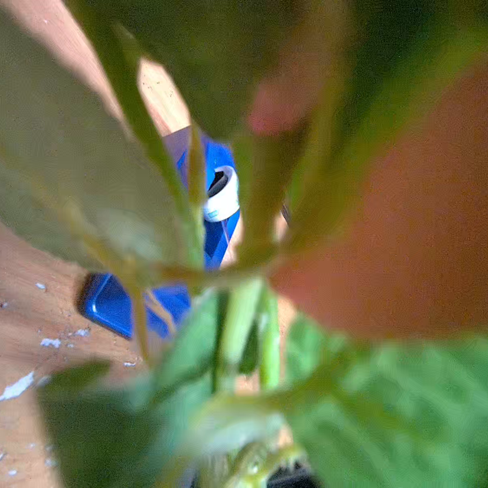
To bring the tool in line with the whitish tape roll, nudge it left.
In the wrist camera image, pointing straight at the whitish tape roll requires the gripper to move up.
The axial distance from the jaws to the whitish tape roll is 12 cm.
